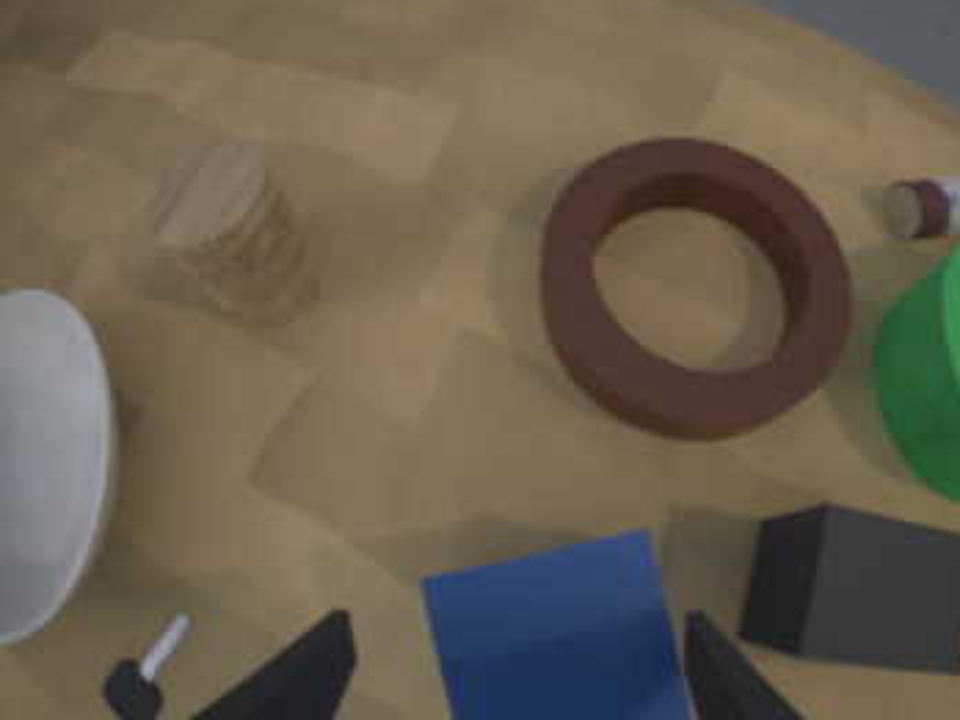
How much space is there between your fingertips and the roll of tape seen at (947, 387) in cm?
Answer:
approximately 15.0cm
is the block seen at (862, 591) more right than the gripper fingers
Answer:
yes
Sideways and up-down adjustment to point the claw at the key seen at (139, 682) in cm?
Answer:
14.0cm left, 5.3cm down
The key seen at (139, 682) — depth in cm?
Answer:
approximately 16.0cm
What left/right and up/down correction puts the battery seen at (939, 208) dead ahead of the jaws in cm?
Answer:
16.8cm right, 11.8cm up
